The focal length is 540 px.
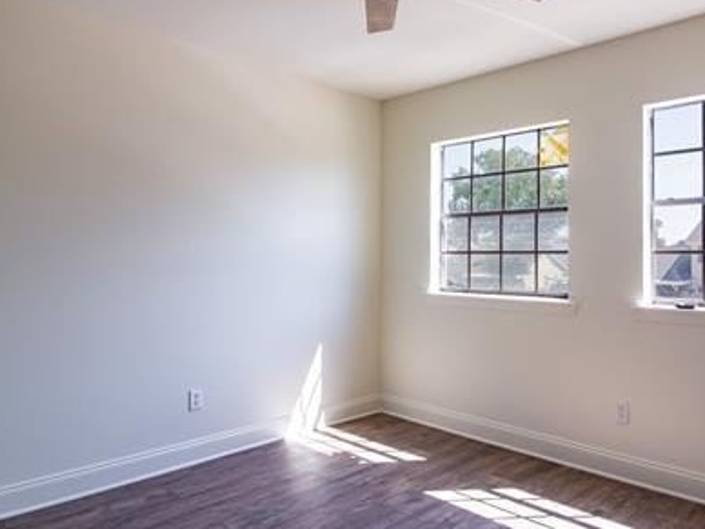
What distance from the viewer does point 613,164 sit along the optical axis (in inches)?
119

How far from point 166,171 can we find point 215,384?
1369 millimetres

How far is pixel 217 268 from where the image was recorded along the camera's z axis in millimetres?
3636

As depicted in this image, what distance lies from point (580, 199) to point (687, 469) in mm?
1631

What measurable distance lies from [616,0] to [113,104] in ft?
9.11

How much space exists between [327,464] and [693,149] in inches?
112

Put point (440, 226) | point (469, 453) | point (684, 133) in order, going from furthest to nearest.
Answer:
point (440, 226)
point (469, 453)
point (684, 133)

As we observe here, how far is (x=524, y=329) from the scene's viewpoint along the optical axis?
3.50 m

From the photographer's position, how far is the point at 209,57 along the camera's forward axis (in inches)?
139

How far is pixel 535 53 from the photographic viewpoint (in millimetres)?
3272

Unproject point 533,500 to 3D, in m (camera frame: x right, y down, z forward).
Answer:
(0.97, 1.26, 2.81)

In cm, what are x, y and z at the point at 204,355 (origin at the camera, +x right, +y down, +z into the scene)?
(-91, 57, 359)

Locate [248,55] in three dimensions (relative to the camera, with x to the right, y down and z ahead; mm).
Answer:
(-666, -1380, 3633)

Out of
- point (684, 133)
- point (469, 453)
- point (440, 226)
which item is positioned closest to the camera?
point (684, 133)

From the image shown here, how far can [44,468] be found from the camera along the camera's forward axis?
10.0 ft

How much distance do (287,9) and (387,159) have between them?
1824 millimetres

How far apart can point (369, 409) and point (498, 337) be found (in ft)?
4.47

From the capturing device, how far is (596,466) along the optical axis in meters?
3.09

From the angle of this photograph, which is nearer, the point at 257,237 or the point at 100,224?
the point at 100,224

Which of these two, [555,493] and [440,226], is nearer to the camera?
[555,493]

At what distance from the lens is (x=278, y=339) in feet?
12.9

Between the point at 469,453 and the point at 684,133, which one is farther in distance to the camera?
the point at 469,453

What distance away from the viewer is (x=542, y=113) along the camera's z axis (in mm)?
3367
